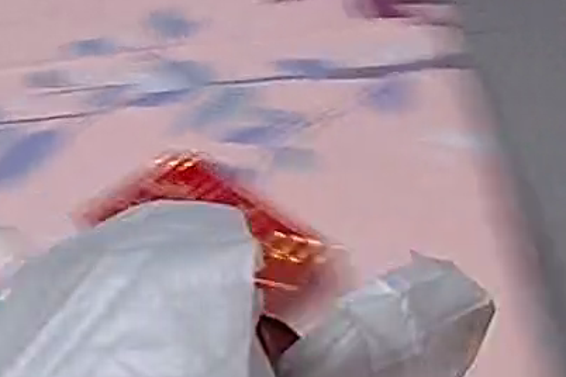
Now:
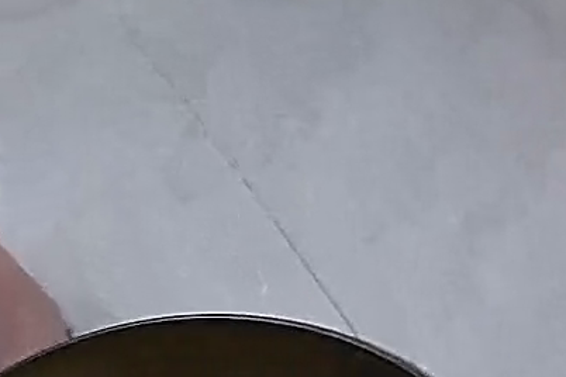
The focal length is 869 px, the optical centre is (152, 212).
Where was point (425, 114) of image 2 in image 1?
out of view
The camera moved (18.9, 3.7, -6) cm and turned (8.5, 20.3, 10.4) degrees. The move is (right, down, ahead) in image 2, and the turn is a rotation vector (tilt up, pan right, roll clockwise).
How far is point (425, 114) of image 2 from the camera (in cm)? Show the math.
Same point in image 1: out of view, so can't triangulate
Depth by eye ≈ 111.1 cm
